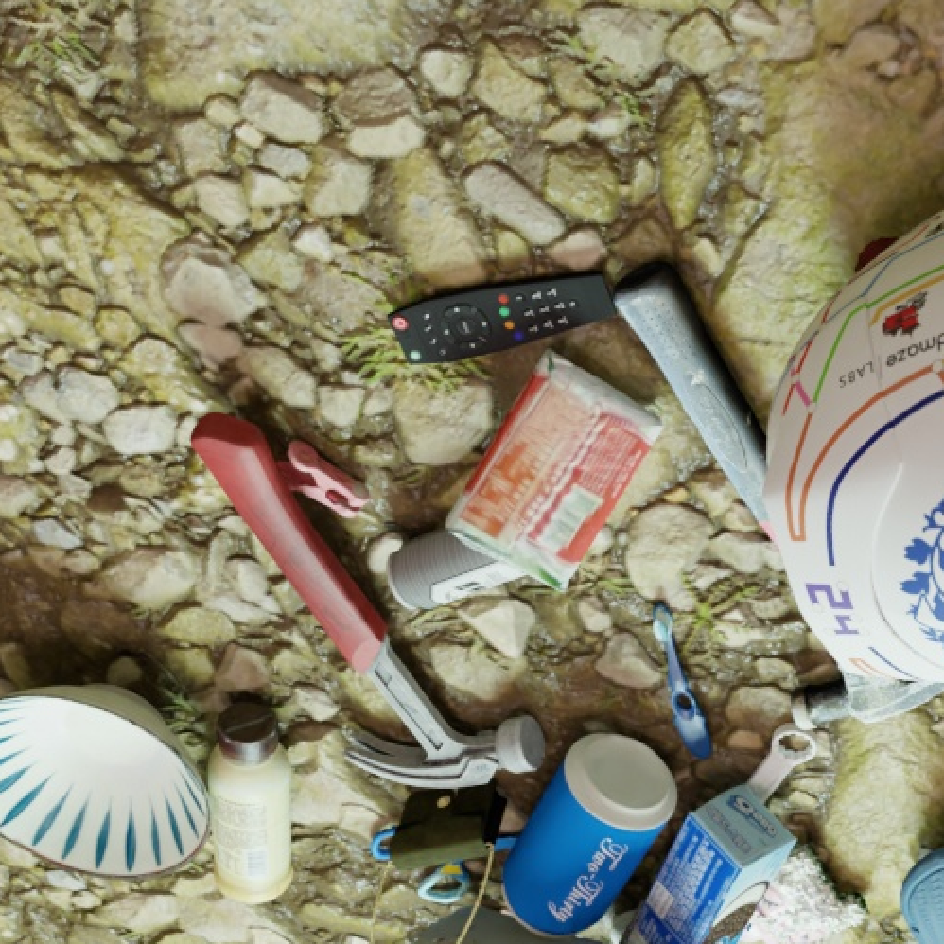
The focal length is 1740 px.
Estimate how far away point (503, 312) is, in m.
0.932
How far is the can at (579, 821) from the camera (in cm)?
116.7
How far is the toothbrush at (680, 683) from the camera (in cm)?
110.6
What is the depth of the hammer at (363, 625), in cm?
107.3
